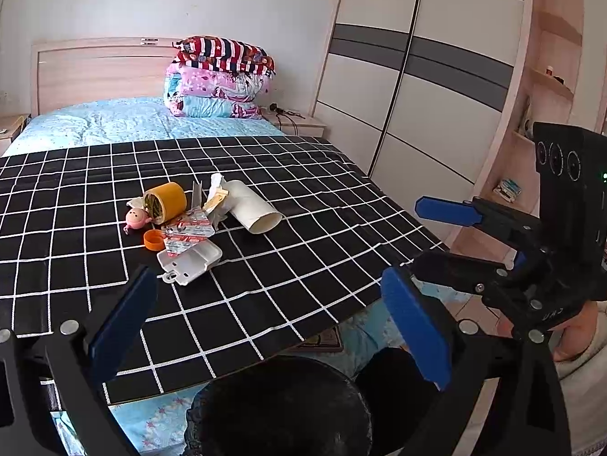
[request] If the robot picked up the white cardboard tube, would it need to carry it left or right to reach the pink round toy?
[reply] left
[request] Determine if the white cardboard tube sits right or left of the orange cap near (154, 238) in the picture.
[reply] right
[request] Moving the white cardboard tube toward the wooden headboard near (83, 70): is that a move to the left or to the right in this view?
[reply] left
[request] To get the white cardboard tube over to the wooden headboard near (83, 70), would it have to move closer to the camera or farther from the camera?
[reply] farther
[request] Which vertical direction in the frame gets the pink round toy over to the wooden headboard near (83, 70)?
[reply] up
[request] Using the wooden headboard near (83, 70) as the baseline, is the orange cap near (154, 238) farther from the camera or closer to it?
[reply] closer
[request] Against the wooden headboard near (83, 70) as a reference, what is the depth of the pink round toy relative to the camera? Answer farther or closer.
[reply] closer
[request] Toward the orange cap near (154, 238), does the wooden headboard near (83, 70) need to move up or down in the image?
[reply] down
